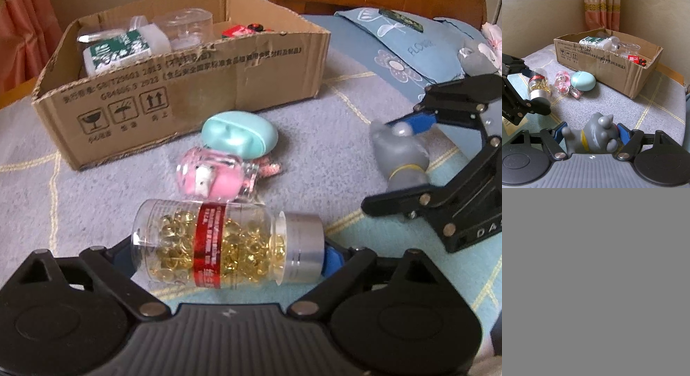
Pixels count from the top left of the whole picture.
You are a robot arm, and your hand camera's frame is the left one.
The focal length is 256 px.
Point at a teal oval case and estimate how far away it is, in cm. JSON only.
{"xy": [239, 139], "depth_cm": 16.6}
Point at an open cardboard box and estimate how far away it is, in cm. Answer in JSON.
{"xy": [196, 87], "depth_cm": 17.0}
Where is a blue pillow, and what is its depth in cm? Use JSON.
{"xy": [406, 41], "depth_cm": 50.3}
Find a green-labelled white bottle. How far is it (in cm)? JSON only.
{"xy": [120, 48], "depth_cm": 19.8}
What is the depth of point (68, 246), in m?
0.138
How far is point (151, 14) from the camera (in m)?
0.311
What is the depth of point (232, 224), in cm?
10.8
